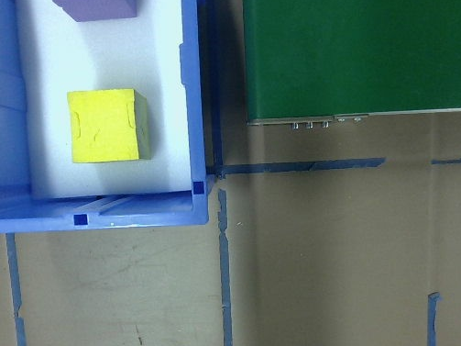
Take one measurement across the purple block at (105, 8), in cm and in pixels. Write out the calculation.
Physical size ≈ 6.6 cm
Endpoints: (62, 8), (136, 8)
Apparent size = 136 − 62 = 74 px
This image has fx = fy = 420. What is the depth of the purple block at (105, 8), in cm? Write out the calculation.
Distance from the camera = focal length × physical size / apparent size = 420 × 6.6 / 74 = 37.5 cm
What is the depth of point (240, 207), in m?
0.447
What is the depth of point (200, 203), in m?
0.351
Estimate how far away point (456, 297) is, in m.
0.457
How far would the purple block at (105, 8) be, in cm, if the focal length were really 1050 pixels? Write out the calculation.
Distance from the camera = focal length × physical size / apparent size = 1050 × 6.6 / 74 = 93.6 cm
